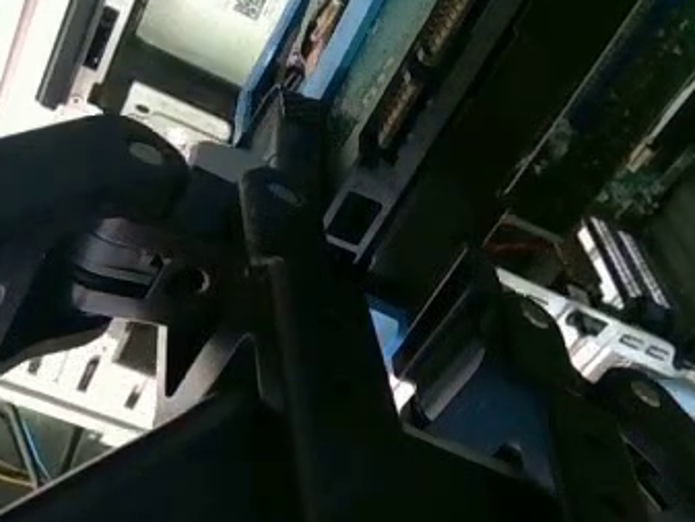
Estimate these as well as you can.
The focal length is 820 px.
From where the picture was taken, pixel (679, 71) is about 0.413 metres away.
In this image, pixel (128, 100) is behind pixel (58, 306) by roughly 0.215 metres.
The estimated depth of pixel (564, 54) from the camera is 0.118 metres.
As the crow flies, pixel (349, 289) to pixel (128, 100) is 0.243 metres.
